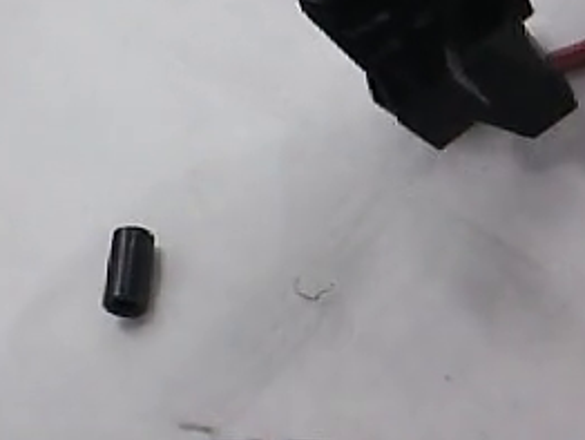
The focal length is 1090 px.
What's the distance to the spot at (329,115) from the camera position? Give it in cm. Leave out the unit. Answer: 45.7
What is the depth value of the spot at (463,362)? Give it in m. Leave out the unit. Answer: 0.365
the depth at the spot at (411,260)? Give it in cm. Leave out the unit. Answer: 39.7
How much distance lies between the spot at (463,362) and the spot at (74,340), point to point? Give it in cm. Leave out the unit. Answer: 16.8
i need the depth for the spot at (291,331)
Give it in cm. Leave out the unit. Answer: 40.3
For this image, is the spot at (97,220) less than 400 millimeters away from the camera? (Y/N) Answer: N
